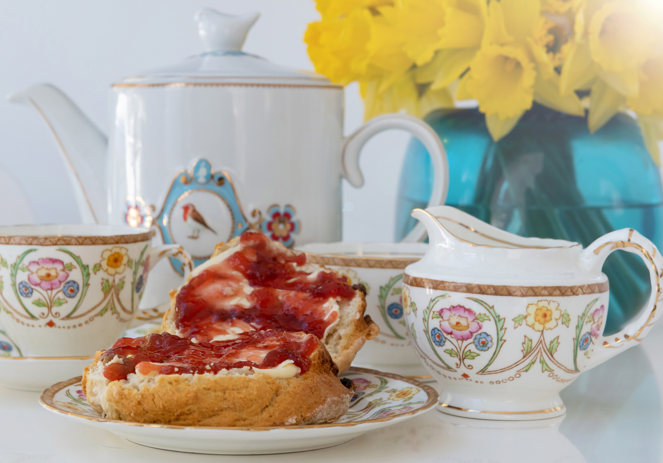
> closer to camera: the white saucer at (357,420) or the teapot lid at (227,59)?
The white saucer, by the look of it.
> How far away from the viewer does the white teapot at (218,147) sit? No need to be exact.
The depth is 617 mm.
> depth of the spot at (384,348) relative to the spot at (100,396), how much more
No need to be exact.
Around 130 mm, I think.
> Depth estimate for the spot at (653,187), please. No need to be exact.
Maybe 652 mm.
